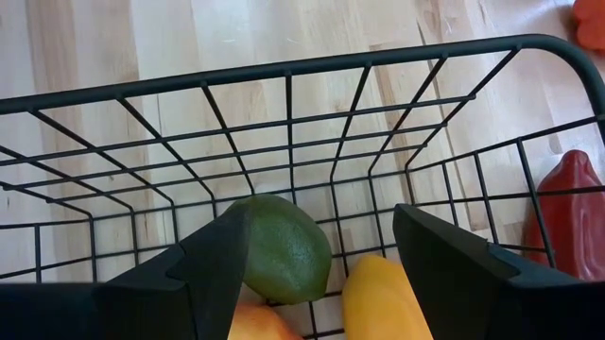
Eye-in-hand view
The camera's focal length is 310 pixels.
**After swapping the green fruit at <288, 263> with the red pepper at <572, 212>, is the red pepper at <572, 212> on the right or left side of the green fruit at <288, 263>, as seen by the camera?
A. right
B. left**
B.

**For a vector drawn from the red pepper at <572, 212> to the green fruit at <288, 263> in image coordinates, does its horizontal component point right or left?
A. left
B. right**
A.

